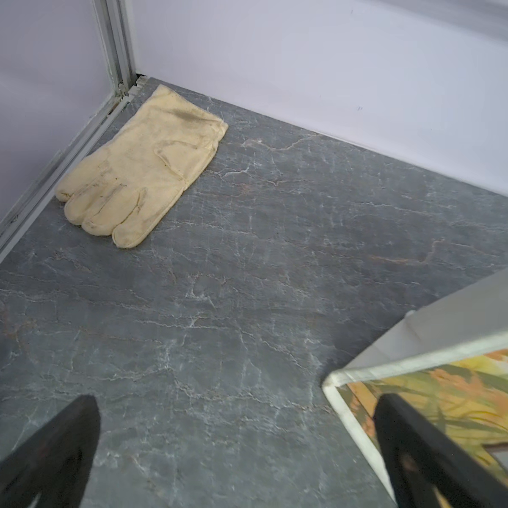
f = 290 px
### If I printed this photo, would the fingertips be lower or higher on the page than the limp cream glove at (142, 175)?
lower

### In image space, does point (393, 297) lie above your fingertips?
yes

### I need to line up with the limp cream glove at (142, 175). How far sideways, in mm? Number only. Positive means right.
-115

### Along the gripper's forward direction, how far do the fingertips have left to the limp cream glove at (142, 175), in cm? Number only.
31.7

